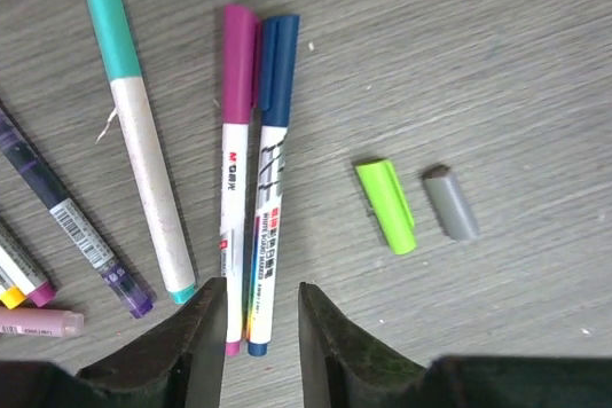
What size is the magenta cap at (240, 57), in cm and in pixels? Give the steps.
Actual size ≈ 4.1 cm
Endpoints: (238, 123), (242, 6)
Apparent size = √((242 − 238)² + (123 − 6)²) = 117 px
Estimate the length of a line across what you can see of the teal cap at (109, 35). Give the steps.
Actual size ≈ 1.2 cm
Endpoints: (97, 39), (128, 30)
Apparent size = √((128 − 97)² + (39 − 30)²) = 32 px
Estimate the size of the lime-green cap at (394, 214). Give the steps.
Actual size ≈ 4.0 cm
Endpoints: (372, 163), (410, 250)
Apparent size = √((410 − 372)² + (250 − 163)²) = 95 px
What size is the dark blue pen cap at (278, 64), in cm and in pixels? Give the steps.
Actual size ≈ 3.8 cm
Endpoints: (275, 126), (281, 16)
Apparent size = √((281 − 275)² + (126 − 16)²) = 110 px
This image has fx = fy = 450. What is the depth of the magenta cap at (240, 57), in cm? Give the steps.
Distance = focal length × actual size / apparent size = 450 × 4.1 / 117 = 15.8 cm
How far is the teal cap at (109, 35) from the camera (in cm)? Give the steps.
Distance = focal length × actual size / apparent size = 450 × 1.2 / 32 = 16.9 cm
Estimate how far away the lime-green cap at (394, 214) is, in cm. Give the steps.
Distance = focal length × actual size / apparent size = 450 × 4.0 / 95 = 18.9 cm
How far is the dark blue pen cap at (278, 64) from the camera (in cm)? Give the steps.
Distance = focal length × actual size / apparent size = 450 × 3.8 / 110 = 15.5 cm
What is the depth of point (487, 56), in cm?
17.6
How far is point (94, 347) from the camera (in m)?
0.206
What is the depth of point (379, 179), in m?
0.177
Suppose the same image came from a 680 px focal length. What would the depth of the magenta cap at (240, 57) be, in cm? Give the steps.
Distance = focal length × actual size / apparent size = 680 × 4.1 / 117 = 23.8 cm
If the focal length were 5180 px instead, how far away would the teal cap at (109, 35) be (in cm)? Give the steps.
Distance = focal length × actual size / apparent size = 5180 × 1.2 / 32 = 194.2 cm
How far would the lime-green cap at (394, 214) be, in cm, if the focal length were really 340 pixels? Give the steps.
Distance = focal length × actual size / apparent size = 340 × 4.0 / 95 = 14.3 cm
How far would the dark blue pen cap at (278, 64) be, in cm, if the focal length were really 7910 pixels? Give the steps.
Distance = focal length × actual size / apparent size = 7910 × 3.8 / 110 = 273.3 cm
